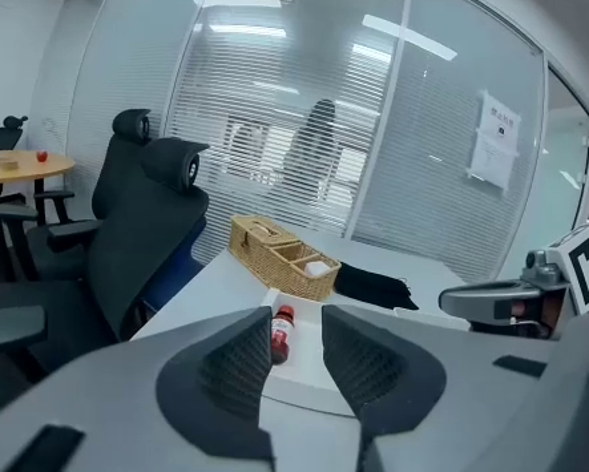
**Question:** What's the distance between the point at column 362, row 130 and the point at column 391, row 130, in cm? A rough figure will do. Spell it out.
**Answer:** Fourteen centimetres

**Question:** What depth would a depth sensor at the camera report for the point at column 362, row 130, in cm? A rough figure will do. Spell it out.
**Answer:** Seventy-nine centimetres

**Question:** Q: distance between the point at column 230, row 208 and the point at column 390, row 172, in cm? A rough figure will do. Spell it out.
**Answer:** Seventy-eight centimetres

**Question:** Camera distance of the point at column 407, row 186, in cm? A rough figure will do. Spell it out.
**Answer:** Eighty-six centimetres

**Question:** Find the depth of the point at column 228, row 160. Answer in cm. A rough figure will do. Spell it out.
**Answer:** Eighty-eight centimetres

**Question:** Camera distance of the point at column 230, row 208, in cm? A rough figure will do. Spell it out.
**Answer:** Ninety-six centimetres

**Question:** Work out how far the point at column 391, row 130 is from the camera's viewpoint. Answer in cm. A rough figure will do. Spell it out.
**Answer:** Seventy-eight centimetres

